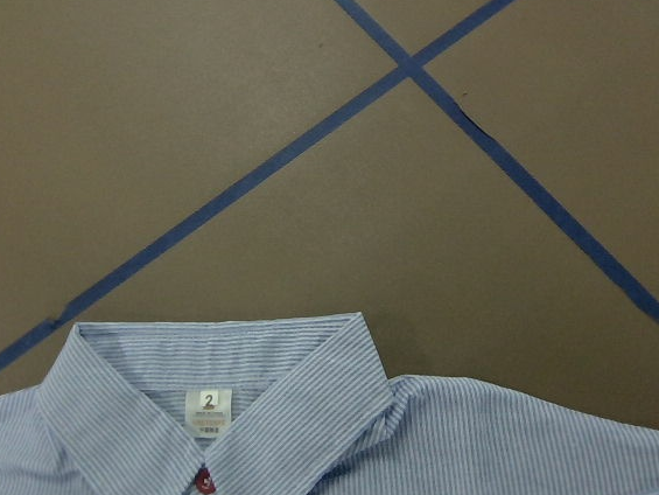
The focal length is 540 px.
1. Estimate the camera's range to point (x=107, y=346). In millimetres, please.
296
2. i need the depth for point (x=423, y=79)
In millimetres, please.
336
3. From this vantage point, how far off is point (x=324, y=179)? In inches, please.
12.7
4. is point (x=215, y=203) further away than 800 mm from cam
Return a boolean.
false
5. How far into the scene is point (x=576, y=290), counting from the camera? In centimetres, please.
28.3
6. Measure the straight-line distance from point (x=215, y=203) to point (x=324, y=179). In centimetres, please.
6.8
